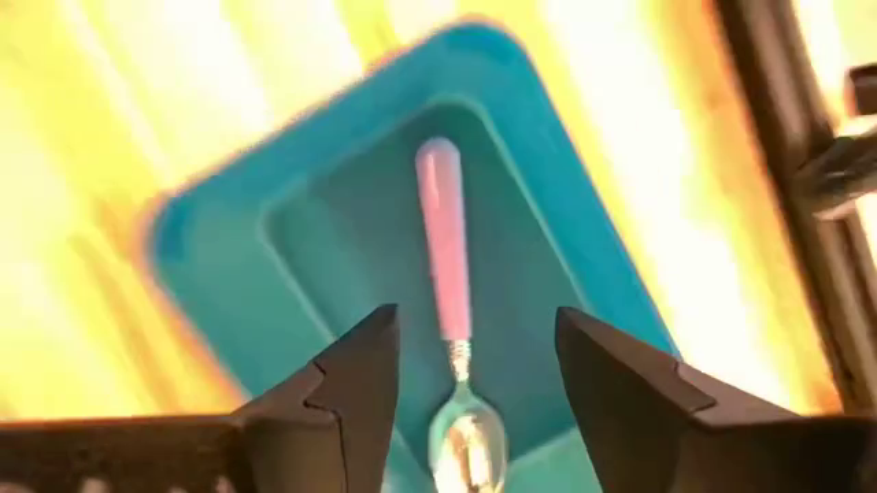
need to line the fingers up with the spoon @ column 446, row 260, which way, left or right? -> left
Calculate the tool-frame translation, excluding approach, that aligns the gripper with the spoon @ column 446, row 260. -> left: 0.4 inches, down: 0.8 inches
